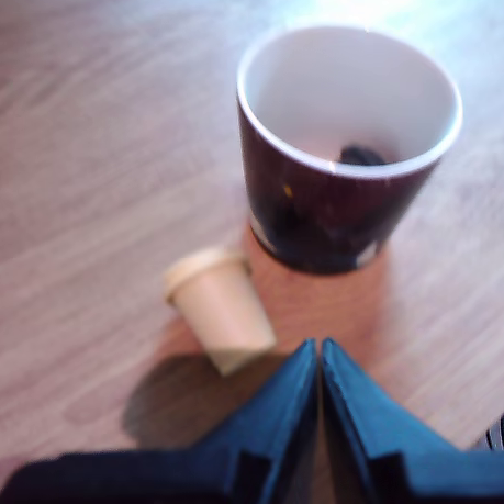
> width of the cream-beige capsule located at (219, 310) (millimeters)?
About 28 mm.
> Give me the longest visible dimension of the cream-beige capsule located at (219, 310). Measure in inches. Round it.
About 2 in.
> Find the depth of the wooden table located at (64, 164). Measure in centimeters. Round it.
About 25 cm.
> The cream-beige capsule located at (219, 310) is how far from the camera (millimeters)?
About 182 mm.
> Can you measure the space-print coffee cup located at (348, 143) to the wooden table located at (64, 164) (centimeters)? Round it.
About 14 cm.
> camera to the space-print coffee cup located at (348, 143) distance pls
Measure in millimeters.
About 232 mm.
